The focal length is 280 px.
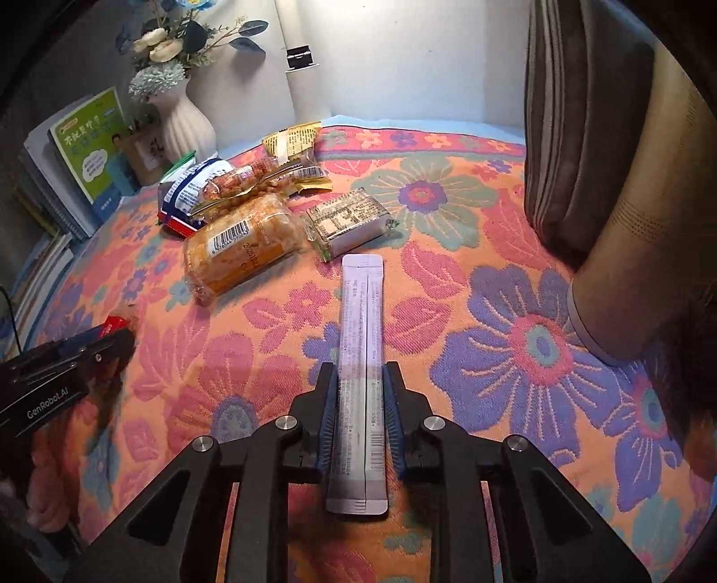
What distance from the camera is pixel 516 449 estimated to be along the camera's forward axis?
0.198 feet

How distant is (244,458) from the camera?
2.55 inches

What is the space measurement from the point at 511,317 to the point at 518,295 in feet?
0.057

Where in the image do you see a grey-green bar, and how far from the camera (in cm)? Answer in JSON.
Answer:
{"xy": [350, 222], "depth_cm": 17.3}

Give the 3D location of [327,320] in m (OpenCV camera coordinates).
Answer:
(-0.016, 0.011, 0.152)

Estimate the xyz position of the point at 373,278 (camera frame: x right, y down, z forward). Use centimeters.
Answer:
(1.0, -1.3, 16.1)

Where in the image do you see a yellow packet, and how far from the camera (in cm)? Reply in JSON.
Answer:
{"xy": [291, 139], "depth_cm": 23.0}

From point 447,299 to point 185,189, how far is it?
0.254m

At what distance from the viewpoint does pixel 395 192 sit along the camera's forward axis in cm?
21.5

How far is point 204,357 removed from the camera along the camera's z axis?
146mm

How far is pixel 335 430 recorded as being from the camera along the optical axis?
10.9 centimetres

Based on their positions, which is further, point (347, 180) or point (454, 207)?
point (347, 180)

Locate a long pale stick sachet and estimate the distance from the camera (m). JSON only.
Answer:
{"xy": [362, 359], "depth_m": 0.131}

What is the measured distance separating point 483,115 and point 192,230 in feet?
1.433

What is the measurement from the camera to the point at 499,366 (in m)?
0.117

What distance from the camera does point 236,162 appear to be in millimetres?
297

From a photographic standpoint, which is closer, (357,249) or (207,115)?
(357,249)

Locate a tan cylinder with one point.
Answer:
(637, 251)

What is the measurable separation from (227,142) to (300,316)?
454 mm

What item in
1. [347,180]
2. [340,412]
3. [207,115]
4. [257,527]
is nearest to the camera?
[257,527]

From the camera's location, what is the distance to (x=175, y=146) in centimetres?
32.3
